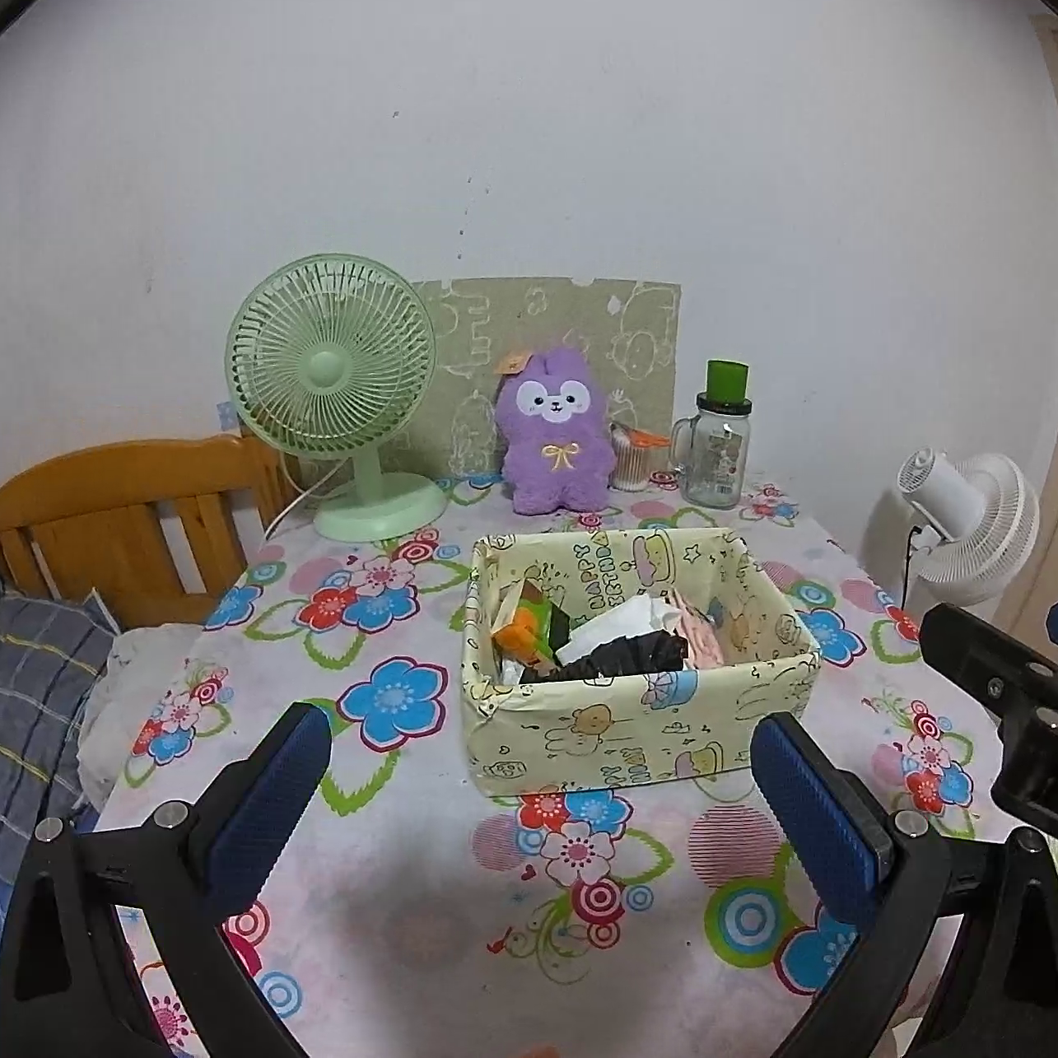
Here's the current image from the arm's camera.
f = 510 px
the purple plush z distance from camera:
0.595 m
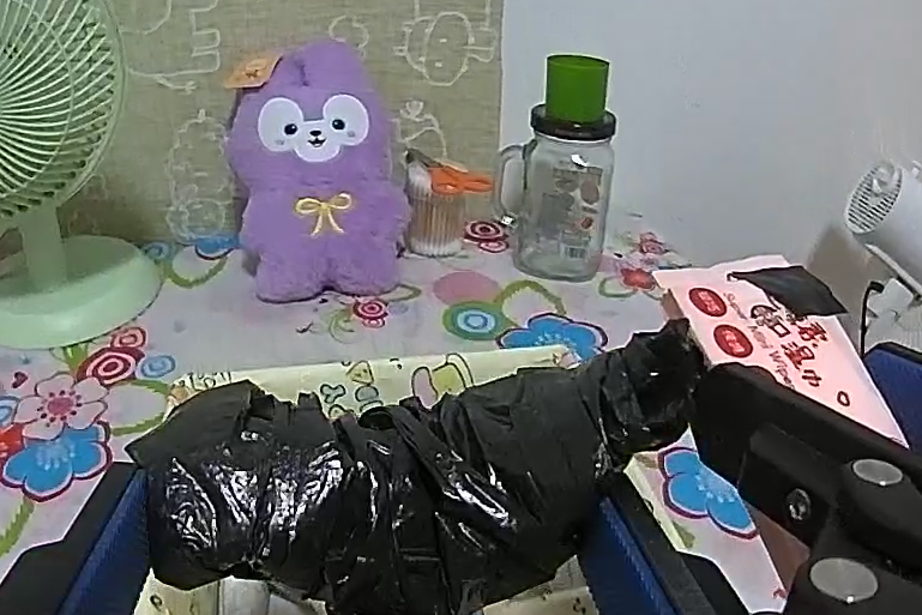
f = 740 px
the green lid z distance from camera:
0.553 m
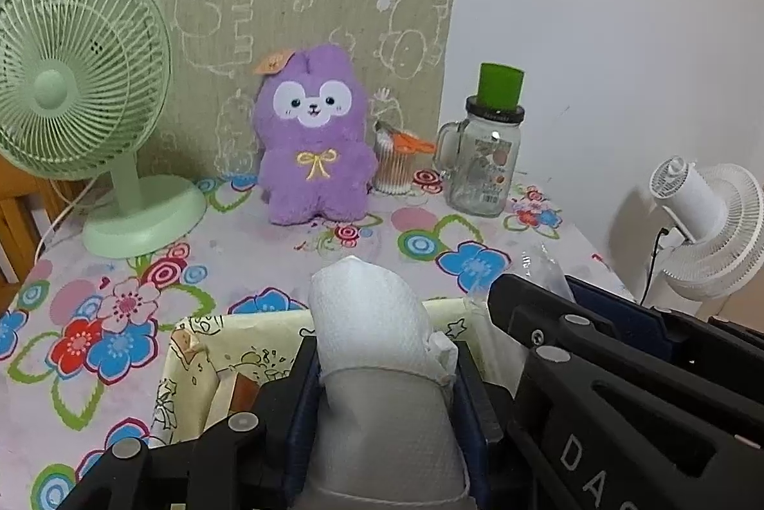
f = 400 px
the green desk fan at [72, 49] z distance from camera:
0.215 m
